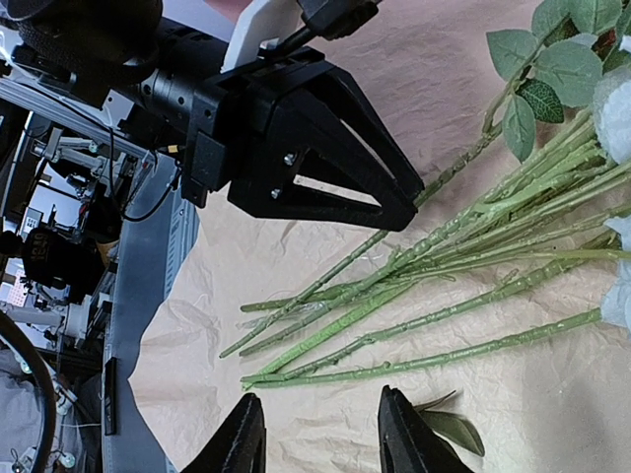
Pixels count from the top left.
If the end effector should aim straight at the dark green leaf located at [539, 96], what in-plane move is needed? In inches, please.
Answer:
4.2 to the right, 3.7 up
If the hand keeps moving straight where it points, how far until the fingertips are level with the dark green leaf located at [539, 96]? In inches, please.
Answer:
3.2
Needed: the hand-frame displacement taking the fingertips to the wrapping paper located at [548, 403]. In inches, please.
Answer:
3.8 to the right, 0.9 down, 0.1 forward
